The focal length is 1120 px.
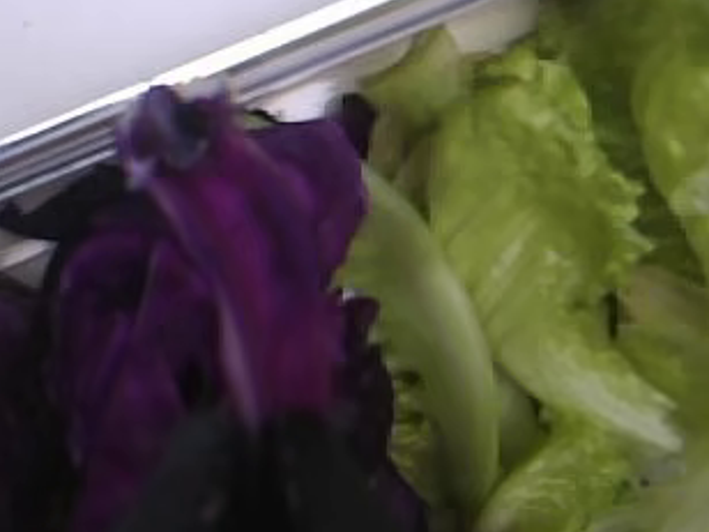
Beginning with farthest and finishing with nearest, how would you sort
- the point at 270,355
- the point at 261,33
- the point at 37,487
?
the point at 261,33 → the point at 37,487 → the point at 270,355

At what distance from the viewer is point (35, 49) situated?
0.690 feet

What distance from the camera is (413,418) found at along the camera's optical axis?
225 mm

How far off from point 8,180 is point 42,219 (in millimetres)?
10

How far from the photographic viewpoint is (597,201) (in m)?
0.194

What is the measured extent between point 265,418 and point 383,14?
0.413 ft

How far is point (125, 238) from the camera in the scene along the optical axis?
0.197m

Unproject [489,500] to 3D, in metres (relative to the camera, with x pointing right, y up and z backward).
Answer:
(0.025, -0.045, -0.221)

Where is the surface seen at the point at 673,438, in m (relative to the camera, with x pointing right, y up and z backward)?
(0.060, -0.032, -0.222)

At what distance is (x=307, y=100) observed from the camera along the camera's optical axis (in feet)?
0.733

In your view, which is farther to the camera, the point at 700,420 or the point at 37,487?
the point at 700,420

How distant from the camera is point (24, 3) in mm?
209

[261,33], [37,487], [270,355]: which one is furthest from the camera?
[261,33]

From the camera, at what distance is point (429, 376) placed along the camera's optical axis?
21.5 centimetres

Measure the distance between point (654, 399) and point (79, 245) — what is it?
112 mm

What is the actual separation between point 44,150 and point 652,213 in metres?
0.108

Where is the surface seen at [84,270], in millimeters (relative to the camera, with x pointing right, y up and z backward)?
(-48, -1, -196)

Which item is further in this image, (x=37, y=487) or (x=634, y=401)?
(x=634, y=401)

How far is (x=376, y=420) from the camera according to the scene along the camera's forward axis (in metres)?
0.211

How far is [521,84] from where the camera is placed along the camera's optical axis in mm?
188

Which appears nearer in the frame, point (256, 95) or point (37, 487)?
point (37, 487)
